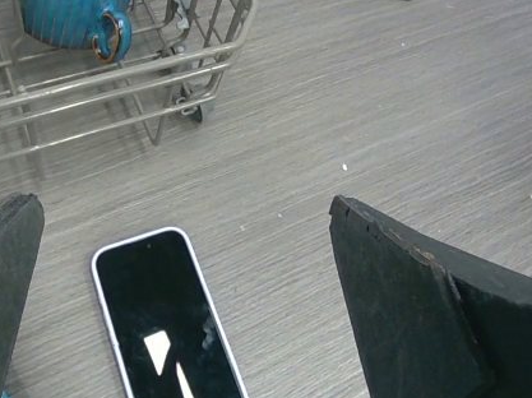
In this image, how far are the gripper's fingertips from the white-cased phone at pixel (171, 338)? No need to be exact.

23 centimeters

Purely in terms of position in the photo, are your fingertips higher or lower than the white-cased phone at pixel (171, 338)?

higher

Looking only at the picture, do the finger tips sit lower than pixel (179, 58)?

yes

